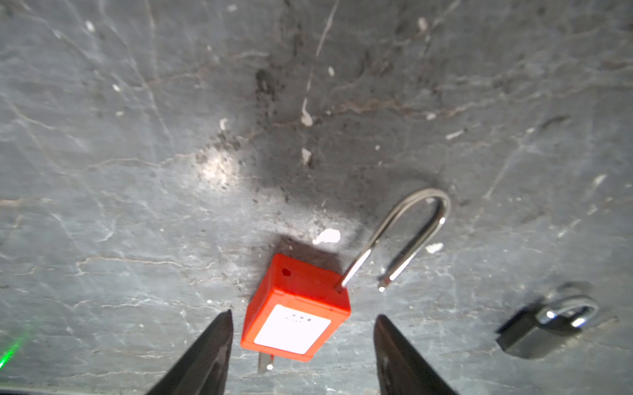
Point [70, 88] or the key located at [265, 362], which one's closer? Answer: point [70, 88]
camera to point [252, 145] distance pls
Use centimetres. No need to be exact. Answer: 8 cm
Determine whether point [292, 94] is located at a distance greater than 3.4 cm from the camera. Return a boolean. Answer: true
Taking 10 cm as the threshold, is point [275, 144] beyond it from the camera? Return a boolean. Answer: false
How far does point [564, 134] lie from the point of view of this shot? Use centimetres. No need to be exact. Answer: 8 cm
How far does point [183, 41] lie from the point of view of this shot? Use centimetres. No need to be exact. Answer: 6 cm
